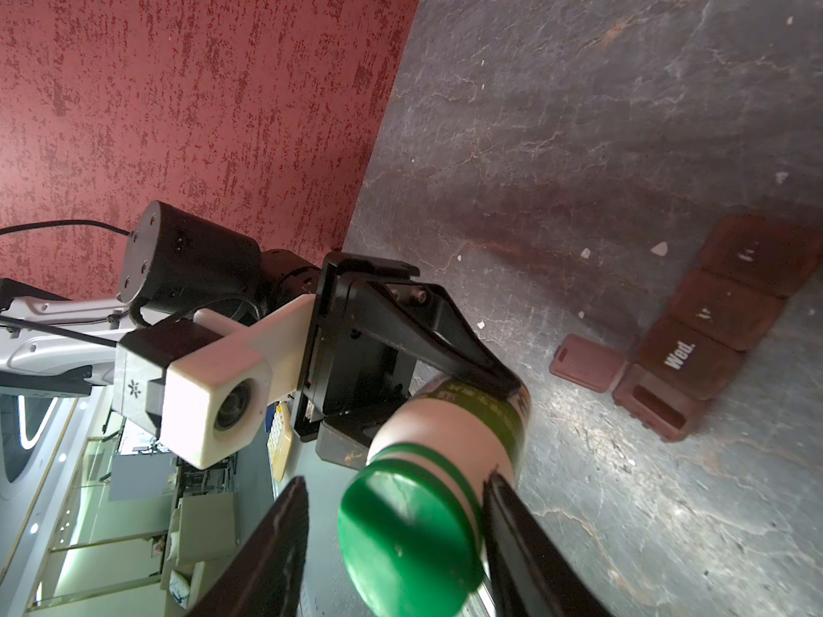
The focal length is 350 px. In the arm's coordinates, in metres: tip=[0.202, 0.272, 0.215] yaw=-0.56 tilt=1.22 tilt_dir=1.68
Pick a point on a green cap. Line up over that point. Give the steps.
Green cap: at (404, 529)
Going straight down, the gripper lands at: (386, 498)
Gap right in the image: about 0.004 m
Gap up in the image: about -0.007 m
Image right, in the arm's axes = (cos(yaw), sin(yaw)) = (cos(-0.56), sin(-0.56)) = (0.847, -0.531)
Image up, in the arm's axes = (-sin(yaw), cos(yaw)) = (0.531, 0.847)
Move = gap right * image right + gap up * image up = 0.004 * (0.847, -0.531) + (-0.007) * (0.531, 0.847) = (0.000, -0.008) m
Target = tip + move = (0.202, 0.272) + (0.000, -0.008) = (0.202, 0.264) m
Length of the move = sqrt(0.000^2 + (-0.008)^2) = 0.008 m
Lined up before moving (within 0.02 m)? 0.008 < 0.02, so yes
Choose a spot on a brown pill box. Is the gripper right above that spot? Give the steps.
Brown pill box: at (731, 312)
Going straight down, the gripper lands at: (386, 498)
Gap right in the image: about 0.038 m
Gap up in the image: about 0.069 m
Image right, in the arm's axes = (cos(yaw), sin(yaw)) = (cos(-0.56), sin(-0.56)) = (0.847, -0.531)
Image up, in the arm's axes = (-sin(yaw), cos(yaw)) = (0.531, 0.847)
Move = gap right * image right + gap up * image up = 0.038 * (0.847, -0.531) + 0.069 * (0.531, 0.847) = (0.069, 0.038) m
Target = tip + move = (0.202, 0.272) + (0.069, 0.038) = (0.271, 0.310) m
Length of the move = sqrt(0.069^2 + 0.038^2) = 0.079 m
Lined up (within 0.02 m)? 0.079 >= 0.02, so no
